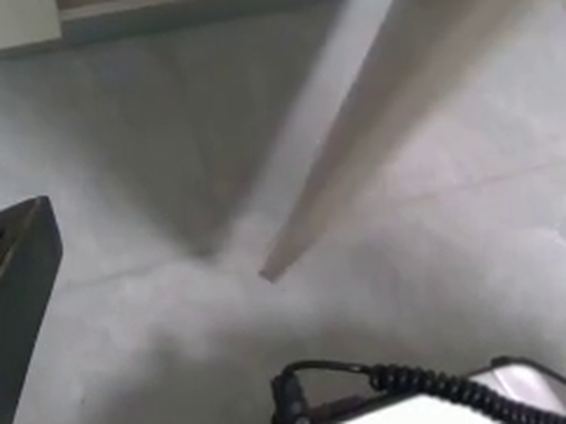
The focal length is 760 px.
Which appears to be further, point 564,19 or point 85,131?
point 564,19

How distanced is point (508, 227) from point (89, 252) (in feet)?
1.591

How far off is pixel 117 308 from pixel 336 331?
0.237m

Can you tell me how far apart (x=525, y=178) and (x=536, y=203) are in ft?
0.112

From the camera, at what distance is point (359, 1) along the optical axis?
36.75 inches

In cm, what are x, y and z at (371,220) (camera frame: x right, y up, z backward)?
(9.9, -1.0, -86.6)

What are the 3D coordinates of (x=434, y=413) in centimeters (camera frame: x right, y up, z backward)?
(11.4, -15.4, -56.7)

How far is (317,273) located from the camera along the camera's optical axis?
83.6 cm

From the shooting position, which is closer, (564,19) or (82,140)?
(82,140)

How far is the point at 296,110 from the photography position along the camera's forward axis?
2.896ft

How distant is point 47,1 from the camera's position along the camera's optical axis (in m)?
0.664

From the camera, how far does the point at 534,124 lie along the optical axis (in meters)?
0.940

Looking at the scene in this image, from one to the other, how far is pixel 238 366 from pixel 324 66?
366 mm

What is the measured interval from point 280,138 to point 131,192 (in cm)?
18.0

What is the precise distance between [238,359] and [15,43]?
0.384 m

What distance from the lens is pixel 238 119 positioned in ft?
2.836

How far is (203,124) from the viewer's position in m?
0.853

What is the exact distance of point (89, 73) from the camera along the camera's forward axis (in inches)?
32.81

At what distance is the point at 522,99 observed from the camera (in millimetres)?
945

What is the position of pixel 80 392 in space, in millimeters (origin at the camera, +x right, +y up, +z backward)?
(-207, -183, -754)
